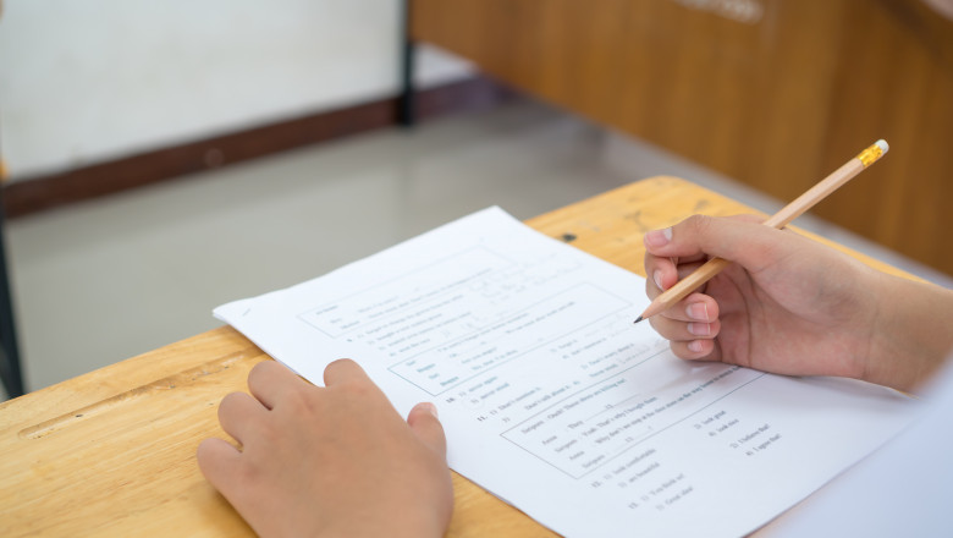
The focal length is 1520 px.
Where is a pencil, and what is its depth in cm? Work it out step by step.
Location: (774, 223)
Endpoints: (637, 320), (886, 142)
Apparent size = sqrt((886 - 637)^2 + (320 - 142)^2) = 306 px
Physical size ≈ 16.5 cm
Depth = focal length * physical size / apparent size = 1520 * 16.5 / 306 = 82.0 cm
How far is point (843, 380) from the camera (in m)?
0.816
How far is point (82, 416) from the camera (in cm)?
75.9
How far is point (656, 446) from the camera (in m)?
0.748
